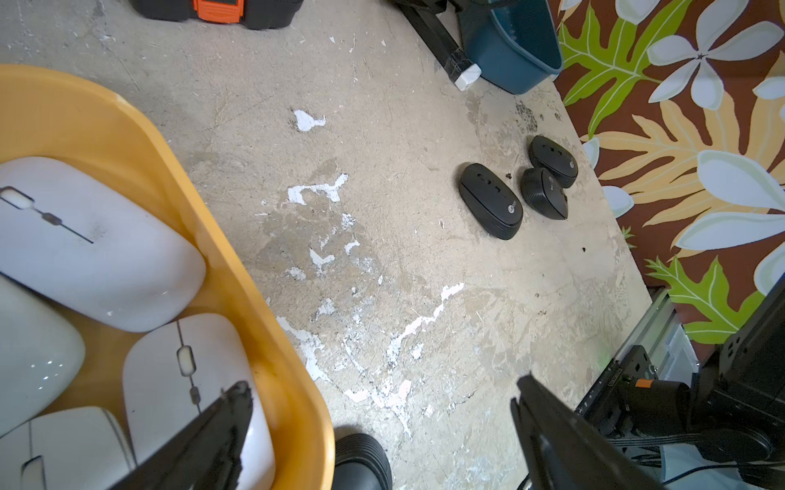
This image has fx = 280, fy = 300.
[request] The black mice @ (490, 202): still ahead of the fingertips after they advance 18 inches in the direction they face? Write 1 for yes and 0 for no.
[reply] 0
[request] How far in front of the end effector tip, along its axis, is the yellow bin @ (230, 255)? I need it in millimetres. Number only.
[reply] 60
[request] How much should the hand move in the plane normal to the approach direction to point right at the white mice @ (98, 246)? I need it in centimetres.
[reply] left 15, then up 2
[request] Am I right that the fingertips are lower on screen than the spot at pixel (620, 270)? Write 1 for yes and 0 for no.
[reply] 1
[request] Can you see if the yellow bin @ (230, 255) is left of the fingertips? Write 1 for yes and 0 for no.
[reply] 1
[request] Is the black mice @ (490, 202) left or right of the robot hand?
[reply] right
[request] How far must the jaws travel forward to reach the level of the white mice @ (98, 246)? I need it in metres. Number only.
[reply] 0.07
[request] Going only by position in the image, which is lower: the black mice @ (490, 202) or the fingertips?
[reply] the fingertips
